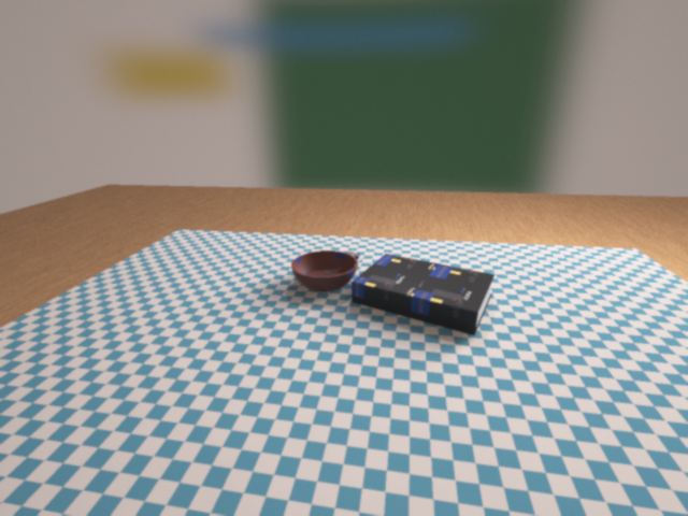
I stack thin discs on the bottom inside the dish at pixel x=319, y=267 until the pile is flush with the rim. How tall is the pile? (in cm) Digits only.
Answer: 2.8
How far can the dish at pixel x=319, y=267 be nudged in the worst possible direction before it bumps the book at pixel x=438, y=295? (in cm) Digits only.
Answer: 1.5
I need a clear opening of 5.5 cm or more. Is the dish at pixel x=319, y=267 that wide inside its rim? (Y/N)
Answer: Y
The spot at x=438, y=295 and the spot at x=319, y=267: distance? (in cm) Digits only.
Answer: 22.1
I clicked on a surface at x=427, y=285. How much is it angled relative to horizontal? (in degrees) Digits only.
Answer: 0
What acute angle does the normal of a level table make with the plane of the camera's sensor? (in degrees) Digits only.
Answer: 23
